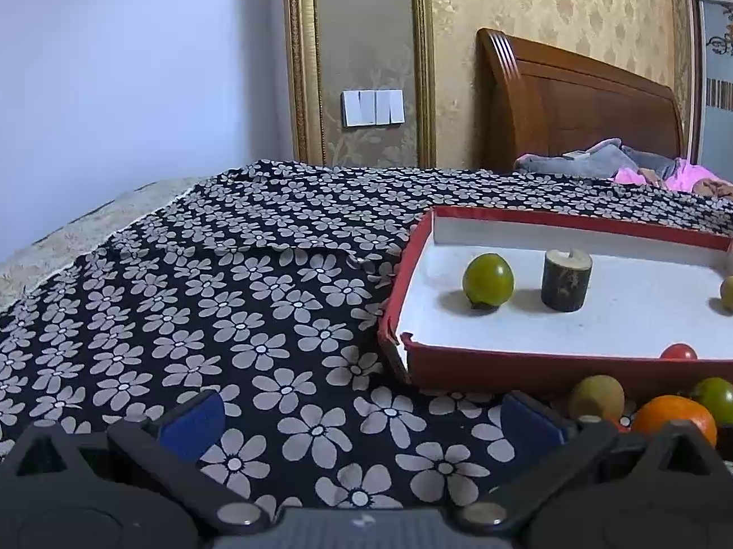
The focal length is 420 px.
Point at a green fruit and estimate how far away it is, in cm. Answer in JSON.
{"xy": [487, 277], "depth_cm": 26.1}
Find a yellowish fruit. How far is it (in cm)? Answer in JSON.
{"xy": [599, 394], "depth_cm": 16.1}
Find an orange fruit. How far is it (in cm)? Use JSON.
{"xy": [665, 409], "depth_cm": 13.5}
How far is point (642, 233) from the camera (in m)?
0.315
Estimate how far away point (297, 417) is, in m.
0.188
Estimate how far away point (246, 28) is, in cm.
82.5
